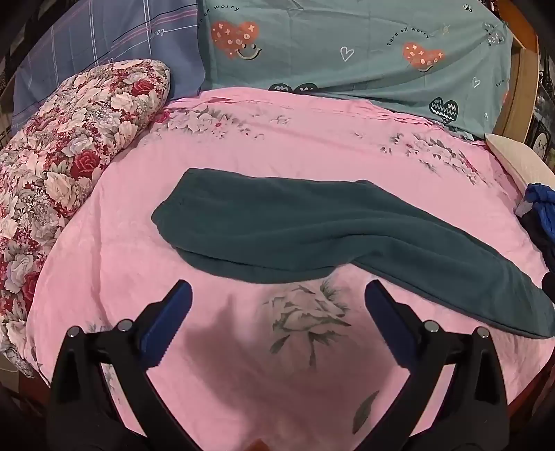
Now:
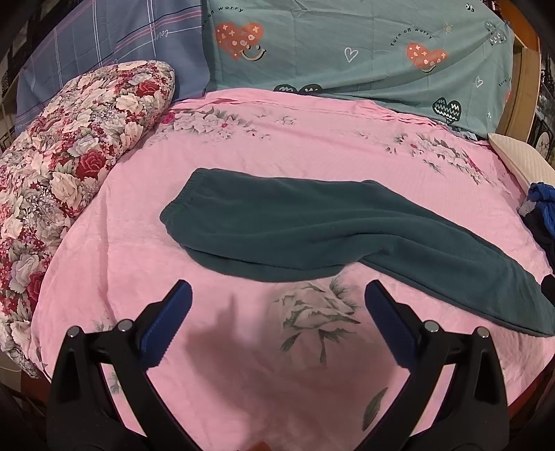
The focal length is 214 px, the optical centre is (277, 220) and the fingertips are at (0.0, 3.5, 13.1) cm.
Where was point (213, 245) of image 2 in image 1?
[204, 246]
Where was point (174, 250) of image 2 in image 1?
[167, 251]
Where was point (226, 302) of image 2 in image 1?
[223, 302]
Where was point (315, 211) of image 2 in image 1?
[307, 212]
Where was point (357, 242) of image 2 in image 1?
[349, 243]
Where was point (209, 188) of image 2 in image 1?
[201, 188]
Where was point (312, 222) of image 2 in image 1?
[303, 223]
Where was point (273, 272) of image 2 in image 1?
[263, 274]
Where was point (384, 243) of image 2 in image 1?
[377, 244]
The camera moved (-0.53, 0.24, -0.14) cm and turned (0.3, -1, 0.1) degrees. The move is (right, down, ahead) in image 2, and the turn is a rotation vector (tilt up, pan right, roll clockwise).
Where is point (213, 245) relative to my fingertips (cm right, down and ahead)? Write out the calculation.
Same point in image 1: (204, 246)
Lens distortion: small
With the camera's turn undone = (204, 246) rotated by (-0.3, 1, -0.1) degrees = (208, 247)
Shift in x = 208 - 213 = -5 px, too small to triangulate
Estimated depth ≈ 21.5 cm
Right of the camera ≈ -6.7 cm
Down from the camera ≈ 2.6 cm
From the fingertips = (right, down, depth) - fingertips = (-6.7, 2.6, 21.5) - (0.0, 3.5, 13.1) = (-6.7, -0.9, 8.4) cm
Would closing now pinch that exact spot? no
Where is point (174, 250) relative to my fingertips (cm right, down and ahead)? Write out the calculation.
Same point in image 1: (167, 251)
Lens distortion: too large to triangulate
Estimated depth ≈ 22.4 cm
Right of the camera ≈ -11.7 cm
Down from the camera ≈ 3.5 cm
From the fingertips = (right, down, depth) - fingertips = (-11.7, 3.5, 22.4) - (0.0, 3.5, 13.1) = (-11.7, 0.0, 9.3) cm
Would closing now pinch that exact spot? no
